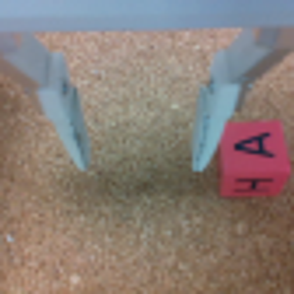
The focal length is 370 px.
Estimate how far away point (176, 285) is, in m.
0.209
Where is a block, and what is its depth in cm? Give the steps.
Pixel: (257, 162)
Opposite edges: (255, 124), (255, 194)
Size in pixels = 194 − 124 = 70 px
Real size ≈ 4.2 cm
Distance = focal length × real size ÷ size in pixels = 370 × 4.2 ÷ 70 = 22.2 cm
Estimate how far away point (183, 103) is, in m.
0.271
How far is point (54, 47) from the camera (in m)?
0.311
